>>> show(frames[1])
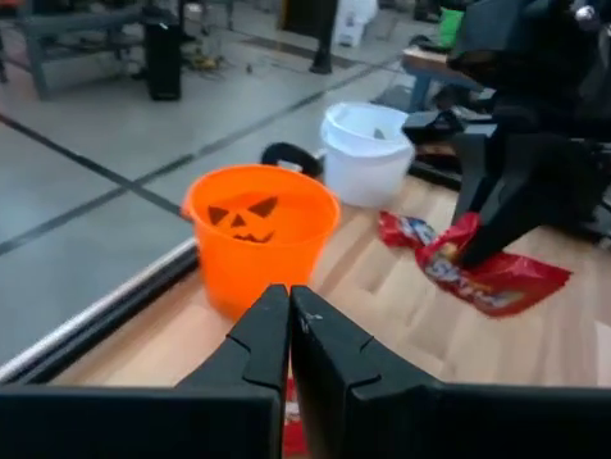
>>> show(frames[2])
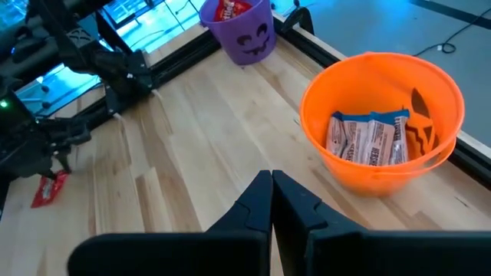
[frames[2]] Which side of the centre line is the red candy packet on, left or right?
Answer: left
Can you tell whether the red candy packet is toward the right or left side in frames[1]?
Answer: right
